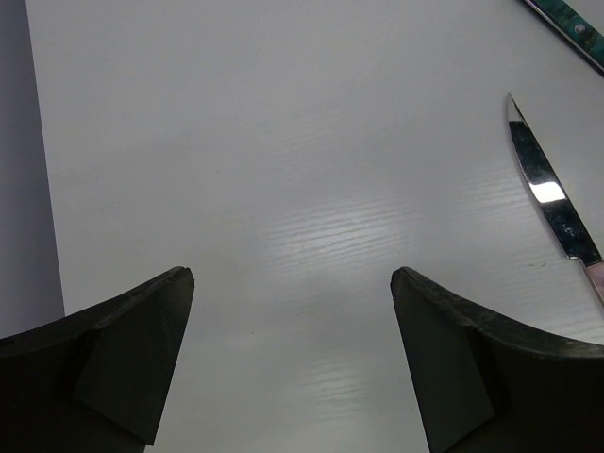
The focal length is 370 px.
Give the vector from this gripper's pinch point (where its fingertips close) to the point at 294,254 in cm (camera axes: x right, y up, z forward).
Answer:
(-0.1, 0.0, 11.8)

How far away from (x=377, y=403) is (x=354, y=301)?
6.9 cm

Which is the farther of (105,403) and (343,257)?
(343,257)

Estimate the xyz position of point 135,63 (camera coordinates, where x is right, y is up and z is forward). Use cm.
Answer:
(-14.4, 14.3, 31.1)

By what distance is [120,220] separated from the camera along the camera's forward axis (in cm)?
30.3

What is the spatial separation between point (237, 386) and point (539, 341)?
0.237m

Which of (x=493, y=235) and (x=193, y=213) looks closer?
(x=493, y=235)

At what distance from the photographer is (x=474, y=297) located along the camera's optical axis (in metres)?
0.238

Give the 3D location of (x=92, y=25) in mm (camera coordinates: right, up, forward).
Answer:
(-188, 184, 324)

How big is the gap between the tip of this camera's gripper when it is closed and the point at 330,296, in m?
0.116

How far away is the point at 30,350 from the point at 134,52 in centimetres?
31.5

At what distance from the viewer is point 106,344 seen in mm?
88

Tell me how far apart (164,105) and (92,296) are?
16.9 cm

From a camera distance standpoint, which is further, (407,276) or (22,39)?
(22,39)

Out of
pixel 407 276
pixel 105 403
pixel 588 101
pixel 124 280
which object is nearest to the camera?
pixel 105 403

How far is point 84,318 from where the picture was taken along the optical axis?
0.092 metres

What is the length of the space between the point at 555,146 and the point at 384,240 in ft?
0.405

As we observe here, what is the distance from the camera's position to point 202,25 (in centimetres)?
29.9

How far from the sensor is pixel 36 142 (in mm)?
334

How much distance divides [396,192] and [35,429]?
0.748 ft

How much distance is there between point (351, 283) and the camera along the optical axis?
0.843 feet

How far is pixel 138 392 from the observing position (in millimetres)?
104

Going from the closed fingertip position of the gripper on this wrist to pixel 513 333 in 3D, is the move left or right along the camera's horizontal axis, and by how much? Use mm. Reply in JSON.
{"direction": "right", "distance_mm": 51}

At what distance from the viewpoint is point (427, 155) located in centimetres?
25.2

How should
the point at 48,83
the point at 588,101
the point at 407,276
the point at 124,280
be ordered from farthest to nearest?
the point at 48,83 > the point at 124,280 > the point at 588,101 > the point at 407,276

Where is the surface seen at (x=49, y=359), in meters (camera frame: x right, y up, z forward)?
(-0.048, -0.024, 0.069)

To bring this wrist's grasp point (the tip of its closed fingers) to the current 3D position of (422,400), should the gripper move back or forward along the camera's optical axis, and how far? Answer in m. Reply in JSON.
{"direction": "back", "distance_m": 0.034}
